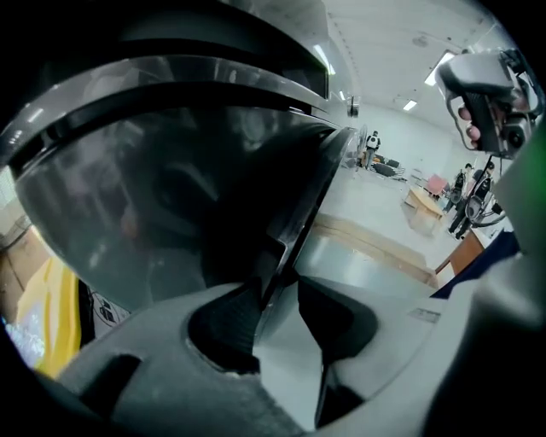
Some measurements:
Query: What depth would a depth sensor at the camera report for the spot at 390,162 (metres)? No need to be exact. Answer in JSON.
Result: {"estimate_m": 3.6}
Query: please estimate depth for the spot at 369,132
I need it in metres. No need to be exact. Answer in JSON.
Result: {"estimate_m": 3.7}
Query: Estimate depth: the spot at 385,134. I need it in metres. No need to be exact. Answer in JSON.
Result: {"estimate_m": 3.4}
